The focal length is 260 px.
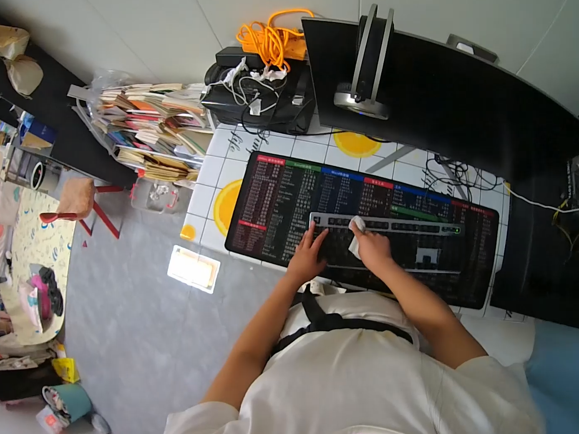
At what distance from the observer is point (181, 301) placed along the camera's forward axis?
1.563 metres

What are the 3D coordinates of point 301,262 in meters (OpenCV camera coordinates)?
(0.027, 0.099, 0.555)

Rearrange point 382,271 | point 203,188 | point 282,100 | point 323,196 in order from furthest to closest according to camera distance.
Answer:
point 203,188 > point 323,196 > point 282,100 > point 382,271

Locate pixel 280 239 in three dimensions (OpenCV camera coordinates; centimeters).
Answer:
(-2.4, 5.8, 66.8)

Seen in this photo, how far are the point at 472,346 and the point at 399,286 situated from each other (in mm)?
202

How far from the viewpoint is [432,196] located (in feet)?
1.981

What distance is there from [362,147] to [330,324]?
1.542ft

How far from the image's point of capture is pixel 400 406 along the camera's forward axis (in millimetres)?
176

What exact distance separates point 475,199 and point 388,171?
10.72 inches

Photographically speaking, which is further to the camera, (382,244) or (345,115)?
(345,115)

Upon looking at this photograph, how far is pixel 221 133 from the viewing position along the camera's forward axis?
74.4cm

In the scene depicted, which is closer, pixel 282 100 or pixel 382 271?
pixel 382 271

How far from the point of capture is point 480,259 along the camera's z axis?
0.555m

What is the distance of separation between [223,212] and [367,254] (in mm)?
404

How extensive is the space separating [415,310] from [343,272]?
0.246 metres

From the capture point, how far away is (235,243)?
0.691 m

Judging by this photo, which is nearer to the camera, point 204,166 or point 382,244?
point 382,244

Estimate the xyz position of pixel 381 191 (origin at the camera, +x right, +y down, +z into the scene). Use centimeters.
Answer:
(23.8, -6.5, 63.3)

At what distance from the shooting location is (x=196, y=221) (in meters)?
0.716

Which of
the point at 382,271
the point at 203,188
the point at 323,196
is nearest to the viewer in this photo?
the point at 382,271

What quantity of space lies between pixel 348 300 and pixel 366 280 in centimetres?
20.5

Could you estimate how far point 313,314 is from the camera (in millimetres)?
435

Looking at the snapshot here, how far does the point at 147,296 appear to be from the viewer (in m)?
1.711
